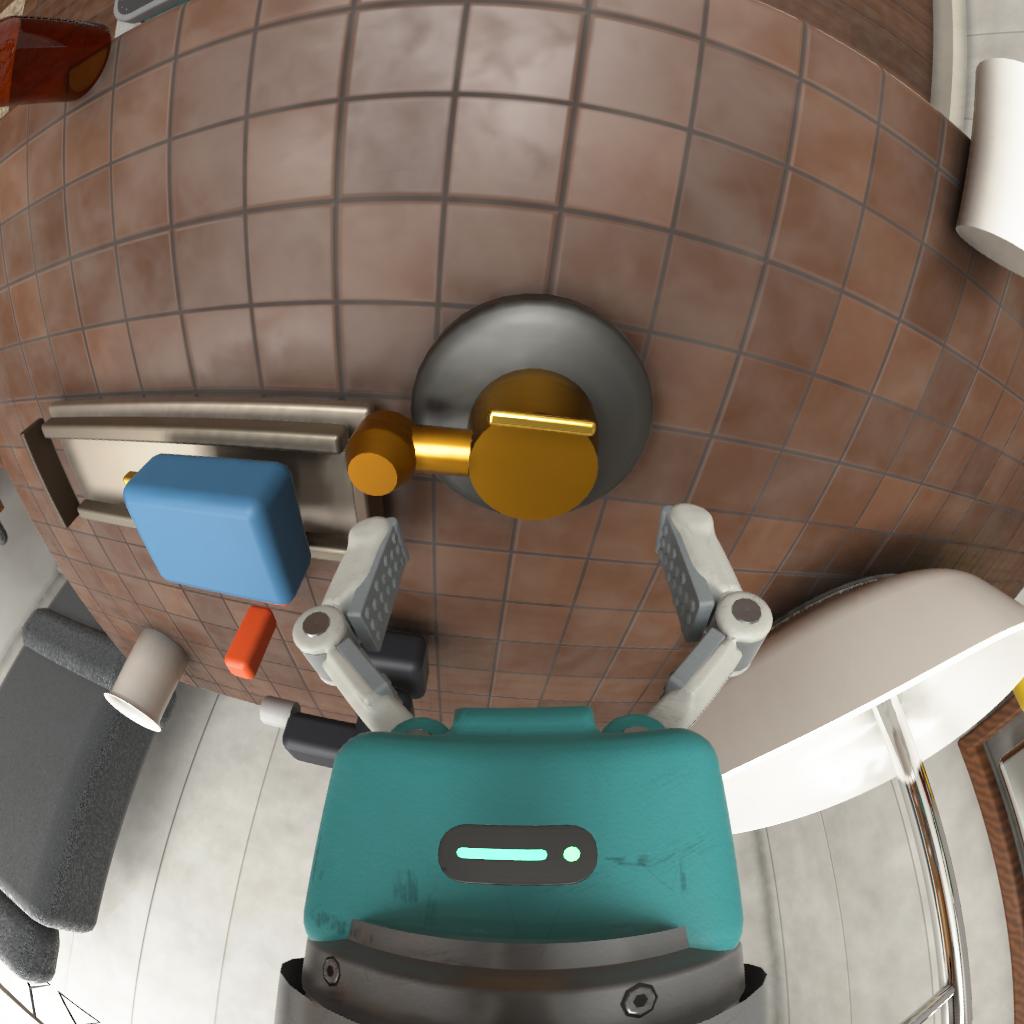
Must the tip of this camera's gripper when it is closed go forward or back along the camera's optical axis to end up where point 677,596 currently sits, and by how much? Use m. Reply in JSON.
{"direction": "back", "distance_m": 0.018}

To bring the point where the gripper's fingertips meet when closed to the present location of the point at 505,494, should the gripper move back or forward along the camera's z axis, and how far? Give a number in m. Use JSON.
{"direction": "forward", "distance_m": 0.066}

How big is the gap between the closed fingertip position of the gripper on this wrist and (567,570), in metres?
0.180

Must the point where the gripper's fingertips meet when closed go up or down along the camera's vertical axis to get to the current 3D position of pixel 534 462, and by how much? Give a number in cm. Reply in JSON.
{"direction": "up", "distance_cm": 2.5}

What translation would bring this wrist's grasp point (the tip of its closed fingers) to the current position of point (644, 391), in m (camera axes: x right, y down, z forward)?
(0.057, -0.061, 0.075)

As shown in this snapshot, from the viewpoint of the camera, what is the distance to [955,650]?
0.510 feet

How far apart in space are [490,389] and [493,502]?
4.8 cm

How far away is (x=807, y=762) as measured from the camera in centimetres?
44.0

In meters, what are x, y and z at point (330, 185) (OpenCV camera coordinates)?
(-0.081, -0.145, 0.150)

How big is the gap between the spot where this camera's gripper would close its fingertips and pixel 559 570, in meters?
0.179

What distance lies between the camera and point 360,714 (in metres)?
0.076

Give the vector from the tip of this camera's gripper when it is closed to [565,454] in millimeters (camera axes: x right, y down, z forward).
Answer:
(16, -28, 53)

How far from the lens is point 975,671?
10.98 inches

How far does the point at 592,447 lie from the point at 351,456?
0.093 metres

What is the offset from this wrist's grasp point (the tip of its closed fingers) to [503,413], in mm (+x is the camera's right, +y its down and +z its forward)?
(-8, -40, 37)

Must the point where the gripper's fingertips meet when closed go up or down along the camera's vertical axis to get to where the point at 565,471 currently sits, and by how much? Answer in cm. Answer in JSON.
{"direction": "up", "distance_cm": 2.1}

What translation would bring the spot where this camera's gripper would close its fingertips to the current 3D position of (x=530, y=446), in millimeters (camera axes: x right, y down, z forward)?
(2, -31, 51)

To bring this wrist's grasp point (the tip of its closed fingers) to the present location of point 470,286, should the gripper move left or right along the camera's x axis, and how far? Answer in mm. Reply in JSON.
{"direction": "left", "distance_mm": 23}

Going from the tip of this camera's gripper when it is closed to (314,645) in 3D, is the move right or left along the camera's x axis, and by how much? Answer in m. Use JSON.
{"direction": "left", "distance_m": 0.046}

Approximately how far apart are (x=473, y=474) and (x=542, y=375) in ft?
0.167
